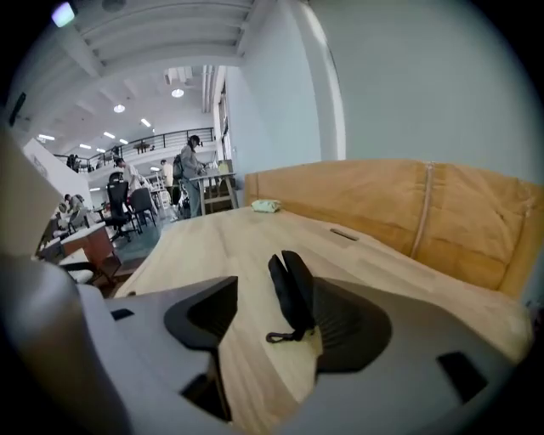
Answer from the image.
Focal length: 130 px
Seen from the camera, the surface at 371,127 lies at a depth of 0.457 m.
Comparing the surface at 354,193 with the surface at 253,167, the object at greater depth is the surface at 253,167.
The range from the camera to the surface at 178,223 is 0.671 m.
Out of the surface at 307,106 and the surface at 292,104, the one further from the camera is the surface at 292,104.
